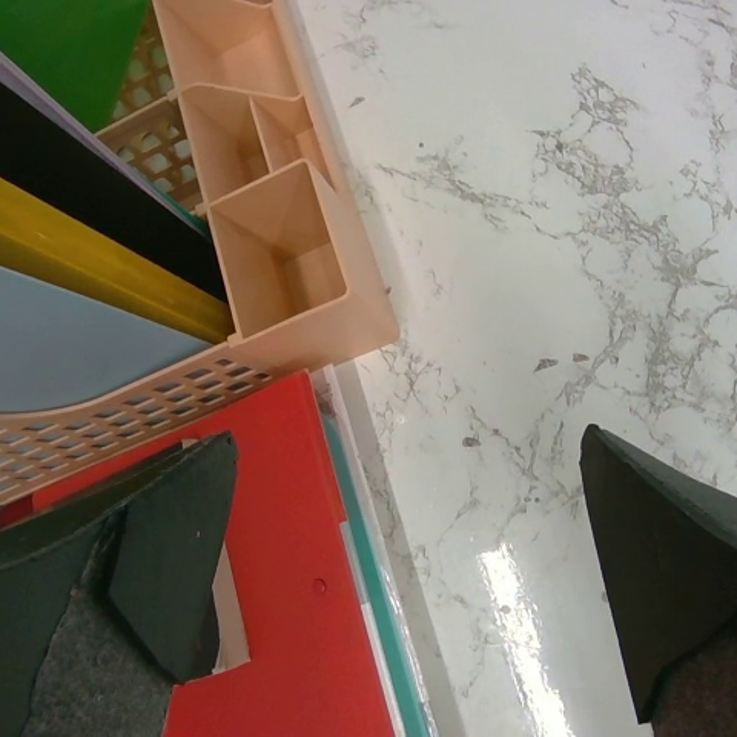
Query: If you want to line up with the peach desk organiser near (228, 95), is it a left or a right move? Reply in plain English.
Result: Measured against the claw, the peach desk organiser near (228, 95) lies left.
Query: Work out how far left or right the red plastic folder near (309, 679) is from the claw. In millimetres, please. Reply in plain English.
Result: Compared with the fingertips, the red plastic folder near (309, 679) sits off to the side by 52 mm to the left.
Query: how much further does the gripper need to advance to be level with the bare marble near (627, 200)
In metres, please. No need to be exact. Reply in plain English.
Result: In the gripper's forward direction, the gap from the tips to the bare marble near (627, 200) measures 0.22 m.
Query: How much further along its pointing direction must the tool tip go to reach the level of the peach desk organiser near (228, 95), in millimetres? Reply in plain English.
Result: In the gripper's forward direction, the gap from the tips to the peach desk organiser near (228, 95) measures 276 mm.
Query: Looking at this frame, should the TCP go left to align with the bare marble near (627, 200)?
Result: No
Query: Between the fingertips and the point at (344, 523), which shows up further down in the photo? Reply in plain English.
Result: The point at (344, 523) is further down in the photo.
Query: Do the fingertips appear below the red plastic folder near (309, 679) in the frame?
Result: No.
